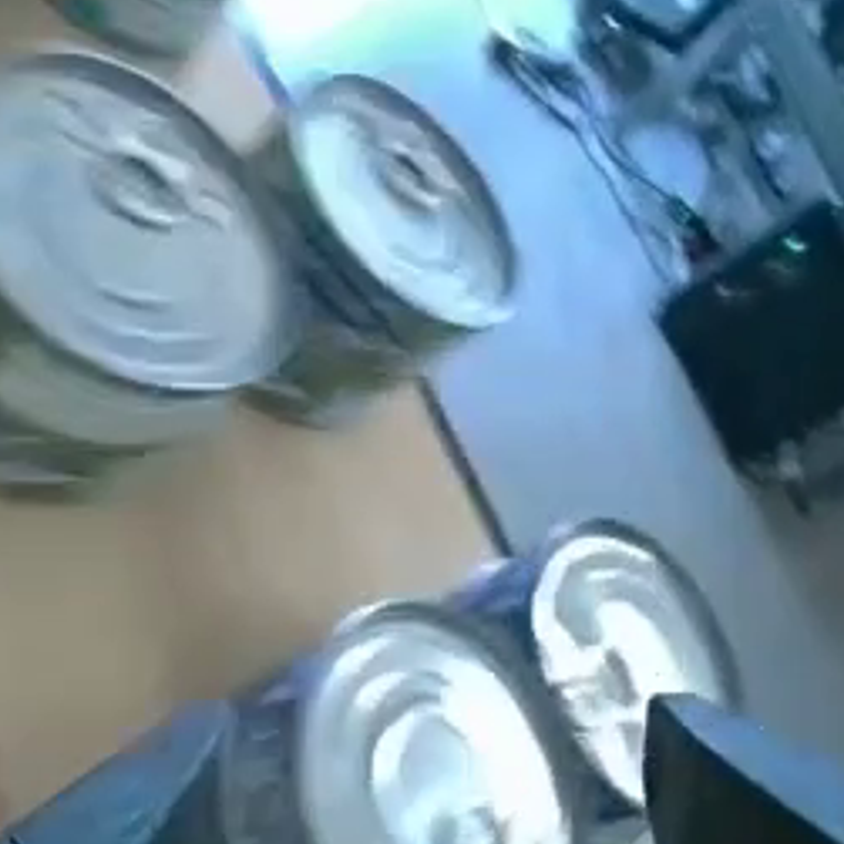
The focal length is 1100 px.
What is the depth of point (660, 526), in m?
2.55
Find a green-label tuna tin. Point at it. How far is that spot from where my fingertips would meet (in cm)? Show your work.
Where the fingertips would meet: at (464, 744), depth ≈ 10.9 cm
Green-label tuna tin: at (395, 230), depth ≈ 29.9 cm
Ahead = object depth - fingertip depth = 29.9 - 10.9 = 19.0 cm
Right of the fingertips ≈ 0.0 cm
Down from the fingertips ≈ -10.8 cm
Total distance = √(ahead² + right² + down²) = √(19.0² + 0.0² + (-10.8)²) = 21.9 cm
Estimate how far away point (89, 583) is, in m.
0.27
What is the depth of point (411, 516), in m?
0.36
